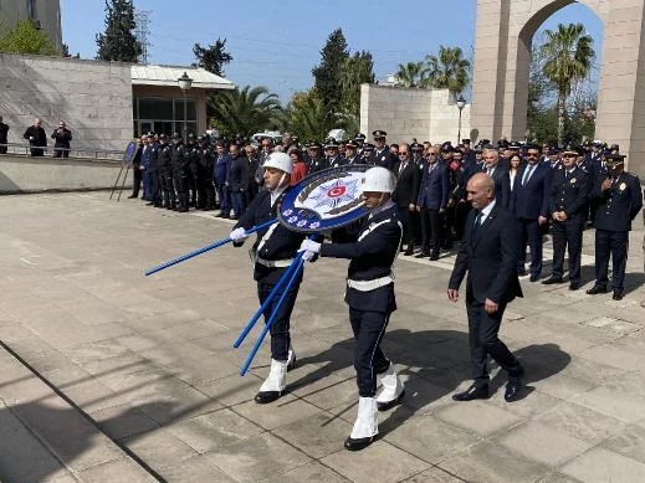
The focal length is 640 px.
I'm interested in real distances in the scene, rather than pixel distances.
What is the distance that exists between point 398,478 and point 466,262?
1.86 metres

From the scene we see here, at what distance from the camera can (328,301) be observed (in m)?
7.94

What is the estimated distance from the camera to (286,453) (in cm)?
414

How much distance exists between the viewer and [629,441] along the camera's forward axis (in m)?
4.34

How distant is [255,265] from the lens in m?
5.07

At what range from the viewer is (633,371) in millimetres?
5623

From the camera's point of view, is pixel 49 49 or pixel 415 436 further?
pixel 49 49

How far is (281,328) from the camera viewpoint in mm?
5014

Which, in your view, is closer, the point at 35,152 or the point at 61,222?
the point at 61,222

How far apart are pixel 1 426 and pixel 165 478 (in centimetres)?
125

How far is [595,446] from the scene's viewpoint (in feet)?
14.0

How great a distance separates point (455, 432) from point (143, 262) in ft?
22.1

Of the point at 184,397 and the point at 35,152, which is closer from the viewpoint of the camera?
the point at 184,397

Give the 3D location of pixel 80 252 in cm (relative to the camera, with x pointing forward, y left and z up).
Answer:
(1075, 403, -19)

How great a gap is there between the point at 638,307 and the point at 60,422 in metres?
6.57

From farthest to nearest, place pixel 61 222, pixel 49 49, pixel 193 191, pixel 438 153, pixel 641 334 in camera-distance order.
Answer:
pixel 49 49
pixel 193 191
pixel 61 222
pixel 438 153
pixel 641 334

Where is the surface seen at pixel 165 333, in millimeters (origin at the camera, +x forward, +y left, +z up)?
(6570, 1596, -938)

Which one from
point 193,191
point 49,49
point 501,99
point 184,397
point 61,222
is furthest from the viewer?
point 49,49

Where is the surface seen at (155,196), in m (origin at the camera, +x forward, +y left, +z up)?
(17.22, 4.45, 1.19)

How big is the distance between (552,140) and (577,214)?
1251 inches

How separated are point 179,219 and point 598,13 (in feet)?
53.2

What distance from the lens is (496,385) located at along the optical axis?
533 cm

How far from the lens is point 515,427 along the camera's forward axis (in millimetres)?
4544
